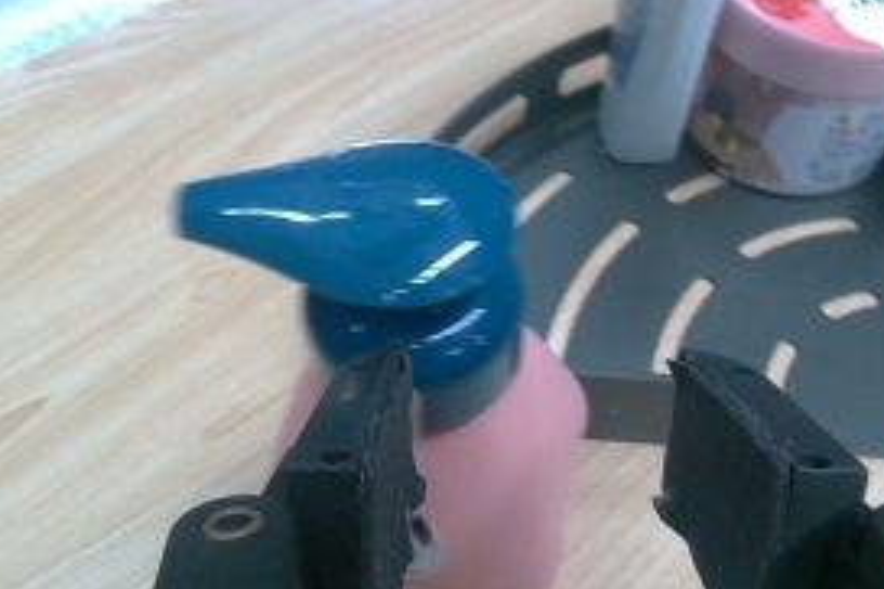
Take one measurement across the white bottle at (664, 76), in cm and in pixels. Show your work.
Physical size ≈ 3.6 cm
Edges: (610, 64), (696, 83)
Apparent size = √((696 − 610)² + (83 − 64)²) = 88 px
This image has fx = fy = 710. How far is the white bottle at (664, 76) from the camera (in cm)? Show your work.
Distance = focal length × physical size ÷ apparent size = 710 × 3.6 ÷ 88 = 29.0 cm
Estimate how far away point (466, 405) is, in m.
0.105
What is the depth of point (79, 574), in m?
0.217
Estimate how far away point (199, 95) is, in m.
0.344
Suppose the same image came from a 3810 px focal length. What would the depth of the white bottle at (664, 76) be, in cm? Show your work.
Distance = focal length × physical size ÷ apparent size = 3810 × 3.6 ÷ 88 = 155.9 cm
